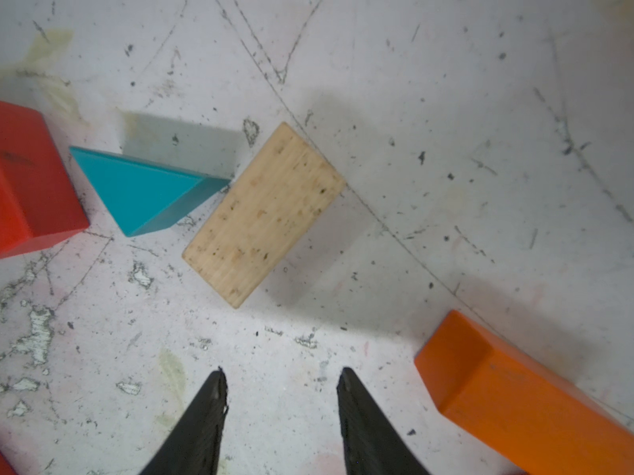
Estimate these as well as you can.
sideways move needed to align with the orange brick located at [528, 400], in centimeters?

About 8.3 cm to the right, I think.

